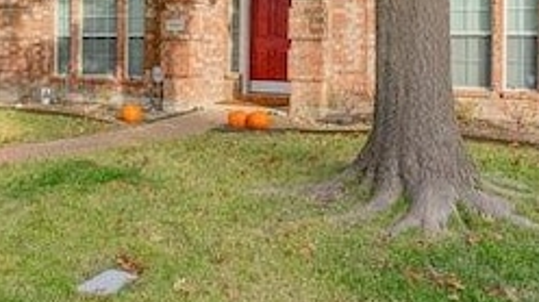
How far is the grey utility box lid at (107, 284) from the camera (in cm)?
427.5
